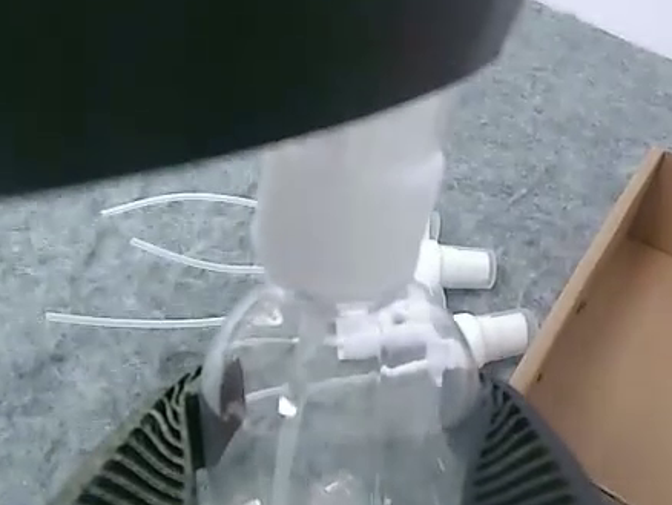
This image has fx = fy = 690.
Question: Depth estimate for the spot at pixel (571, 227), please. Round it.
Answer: The spot at pixel (571, 227) is at a depth of 12 inches.

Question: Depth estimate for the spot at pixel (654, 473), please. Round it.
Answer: The spot at pixel (654, 473) is at a depth of 9 inches.

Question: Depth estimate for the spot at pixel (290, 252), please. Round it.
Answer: The spot at pixel (290, 252) is at a depth of 4 inches.

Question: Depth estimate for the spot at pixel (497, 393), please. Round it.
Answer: The spot at pixel (497, 393) is at a depth of 5 inches.

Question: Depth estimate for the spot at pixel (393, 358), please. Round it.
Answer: The spot at pixel (393, 358) is at a depth of 4 inches.

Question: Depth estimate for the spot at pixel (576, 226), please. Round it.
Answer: The spot at pixel (576, 226) is at a depth of 12 inches.

